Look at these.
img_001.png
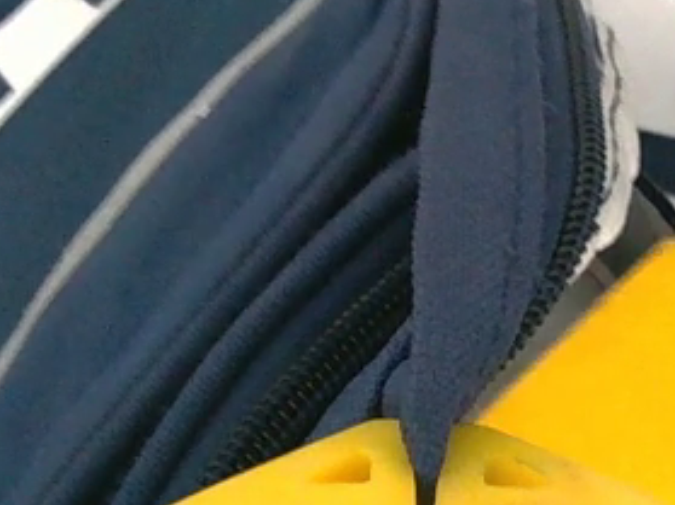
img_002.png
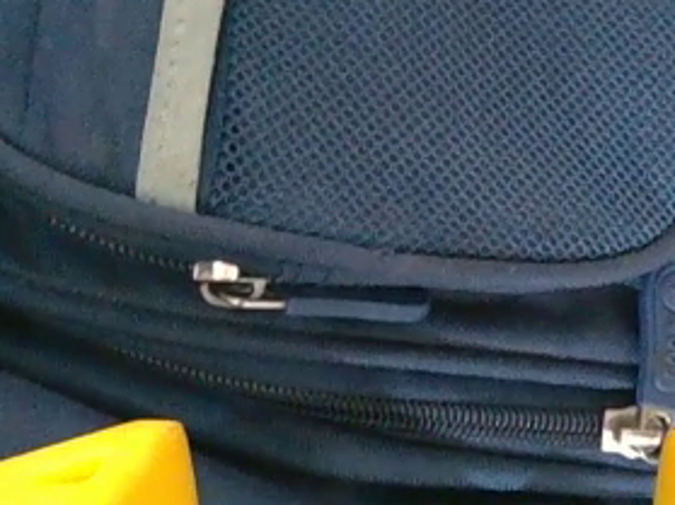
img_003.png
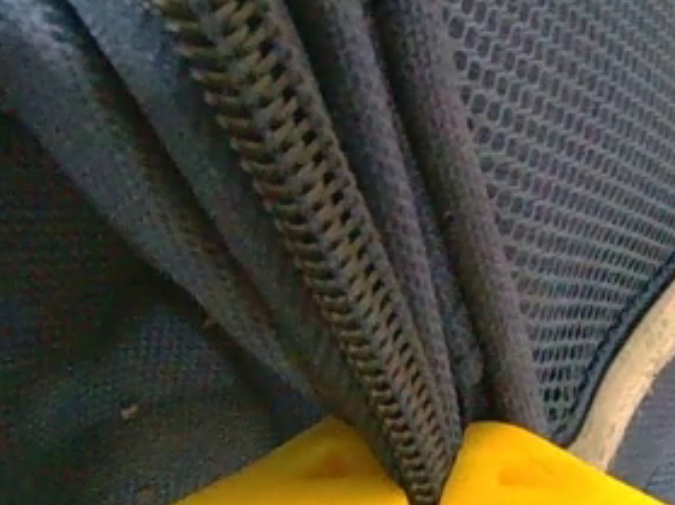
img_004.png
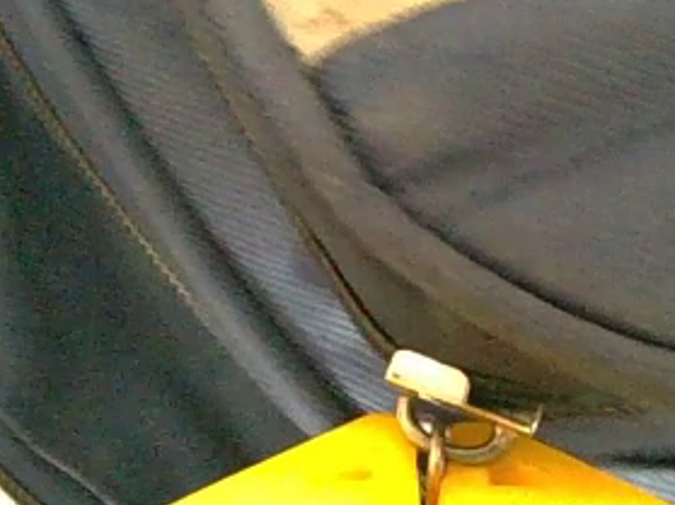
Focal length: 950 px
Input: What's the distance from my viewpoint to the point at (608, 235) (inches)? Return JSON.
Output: {"value_in": 2.9}
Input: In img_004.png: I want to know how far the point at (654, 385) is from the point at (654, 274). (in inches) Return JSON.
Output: {"value_in": 0.4}
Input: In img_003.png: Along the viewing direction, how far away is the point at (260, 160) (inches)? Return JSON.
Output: {"value_in": 2.7}
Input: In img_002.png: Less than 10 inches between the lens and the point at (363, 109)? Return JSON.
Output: {"value": true}
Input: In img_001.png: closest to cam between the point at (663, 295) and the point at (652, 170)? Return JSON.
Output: {"value": "point at (663, 295)"}
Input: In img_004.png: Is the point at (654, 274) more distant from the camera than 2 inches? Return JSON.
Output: {"value": true}
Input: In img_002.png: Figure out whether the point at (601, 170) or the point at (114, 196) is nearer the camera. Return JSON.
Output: {"value": "point at (114, 196)"}
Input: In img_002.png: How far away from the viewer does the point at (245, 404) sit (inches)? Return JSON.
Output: {"value_in": 6.7}
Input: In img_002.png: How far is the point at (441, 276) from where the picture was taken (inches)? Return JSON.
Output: {"value_in": 6.2}
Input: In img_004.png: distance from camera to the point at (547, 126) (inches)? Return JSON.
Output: {"value_in": 3.0}
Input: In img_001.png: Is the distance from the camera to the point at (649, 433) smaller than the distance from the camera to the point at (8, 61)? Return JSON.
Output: {"value": true}
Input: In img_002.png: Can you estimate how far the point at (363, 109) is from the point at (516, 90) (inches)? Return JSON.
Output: {"value_in": 1.2}
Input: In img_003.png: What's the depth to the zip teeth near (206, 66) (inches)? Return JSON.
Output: {"value_in": 2.5}
